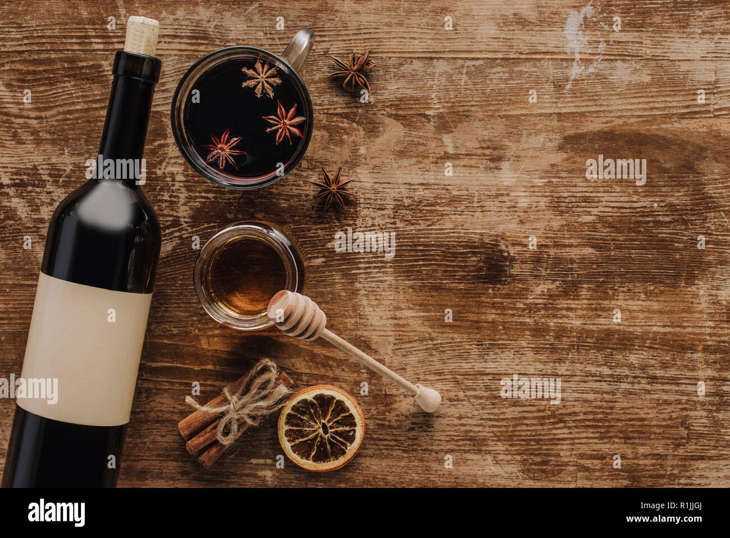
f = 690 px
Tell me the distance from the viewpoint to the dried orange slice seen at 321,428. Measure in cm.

48.3 cm

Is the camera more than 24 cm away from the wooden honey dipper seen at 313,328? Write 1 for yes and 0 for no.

1

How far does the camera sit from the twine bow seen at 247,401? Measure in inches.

18.9 in

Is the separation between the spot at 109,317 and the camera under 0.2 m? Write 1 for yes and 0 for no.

0

